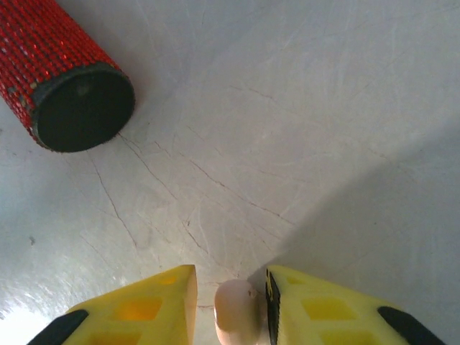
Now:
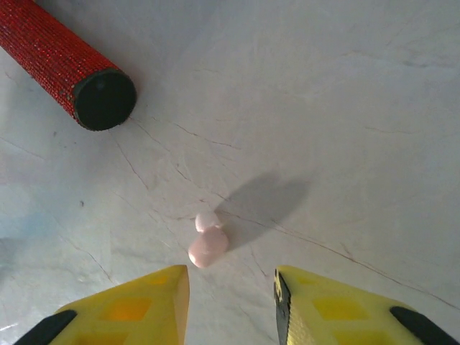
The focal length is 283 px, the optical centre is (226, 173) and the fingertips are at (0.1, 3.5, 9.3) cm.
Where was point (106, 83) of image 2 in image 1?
[93, 87]
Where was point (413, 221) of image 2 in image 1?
out of view
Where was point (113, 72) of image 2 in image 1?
[105, 70]
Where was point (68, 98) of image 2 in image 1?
[23, 104]
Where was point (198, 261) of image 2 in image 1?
out of view
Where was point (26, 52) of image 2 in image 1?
out of view
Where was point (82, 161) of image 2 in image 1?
[38, 181]
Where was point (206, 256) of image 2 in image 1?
out of view
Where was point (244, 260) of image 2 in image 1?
out of view
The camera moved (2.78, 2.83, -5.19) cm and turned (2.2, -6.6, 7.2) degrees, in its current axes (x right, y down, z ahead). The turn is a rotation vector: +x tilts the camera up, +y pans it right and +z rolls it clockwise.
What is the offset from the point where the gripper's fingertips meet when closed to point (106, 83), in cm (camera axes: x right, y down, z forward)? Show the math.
Same point in image 1: (93, 87)
Lens distortion: small
Corrected for the turn = (93, 87) rotated by (-2.2, 6.6, -7.2) degrees = (124, 117)
Shift in y = 117 - 83 = 34 px
Pixels from centre = 117 - 173 = -56 px
Depth = (focal length × move down - pixels from centre × move ahead) / shift = (283 × 2.83 - (-56) × (-5.19)) / 34 = (800.89 - 290.64) / 34 = 510.25 / 34 = 15.0 cm
Right of the camera = (x - centre x) × depth / focal length = (106 - 226) × 15.0 / 283 = -6.4 cm
Down from the camera = (y - centre y) × depth / focal length = (83 - 173) × 15.0 / 283 = -4.8 cm
From the fingertips = (right, down, depth) - fingertips = (-6.4, -4.8, 15.0) - (0.1, 3.5, 9.3) = (-6.5, -8.3, 5.7) cm
Would closing now pinch that exact spot? no
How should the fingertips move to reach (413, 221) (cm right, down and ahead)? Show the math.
Same point in image 1: out of view, so can't triangulate
Depth ≈ 10.7 cm
Right of the camera = (x - centre x) × depth / focal length = (413 - 226) × 10.7 / 283 = 7.1 cm
Down from the camera = (y - centre y) × depth / focal length = (221 - 173) × 10.7 / 283 = 1.8 cm
From the fingertips = (right, down, depth) - fingertips = (7.1, 1.8, 10.7) - (0.1, 3.5, 9.3) = (7.0, -1.7, 1.4) cm
Would closing now pinch that exact spot? no
